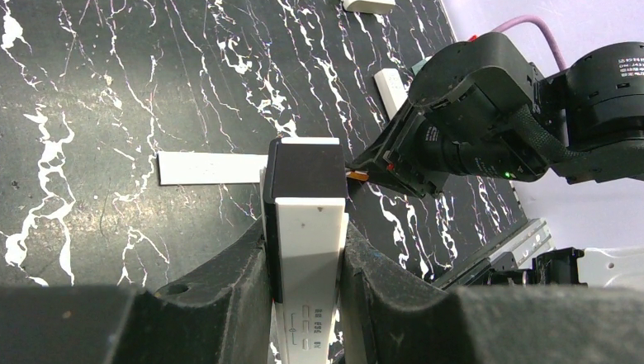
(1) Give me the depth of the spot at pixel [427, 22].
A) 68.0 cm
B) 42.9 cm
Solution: A
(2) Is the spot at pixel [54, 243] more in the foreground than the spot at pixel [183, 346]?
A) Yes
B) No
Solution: B
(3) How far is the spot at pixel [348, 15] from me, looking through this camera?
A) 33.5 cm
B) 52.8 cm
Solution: B
